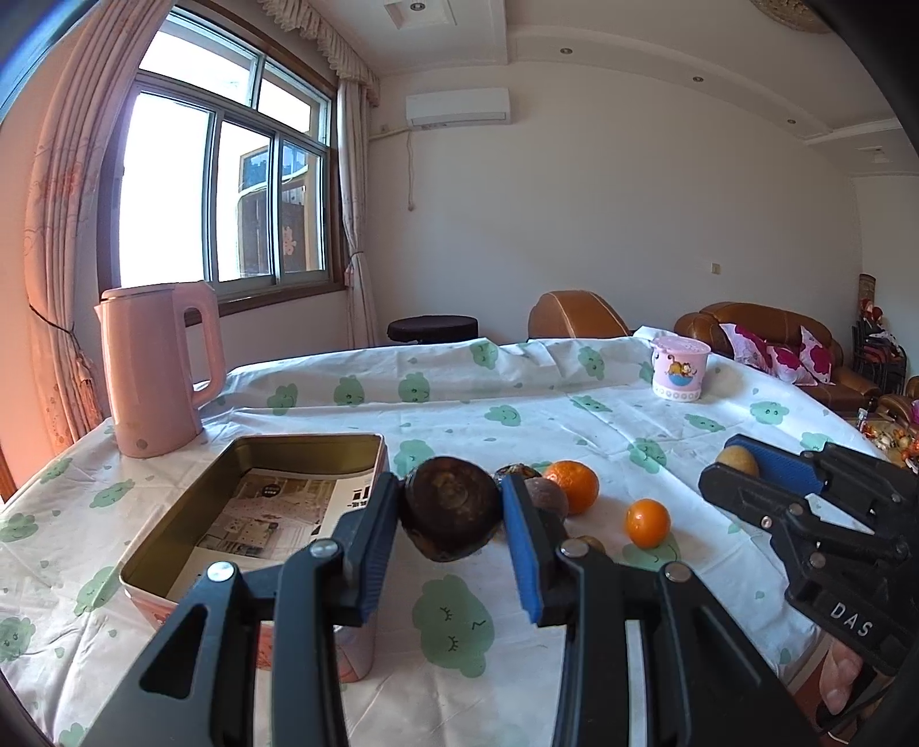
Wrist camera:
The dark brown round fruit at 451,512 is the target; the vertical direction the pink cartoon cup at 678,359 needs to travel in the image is down.
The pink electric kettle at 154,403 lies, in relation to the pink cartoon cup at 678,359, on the left side of it in the image.
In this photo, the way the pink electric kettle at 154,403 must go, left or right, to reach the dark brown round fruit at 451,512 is right.
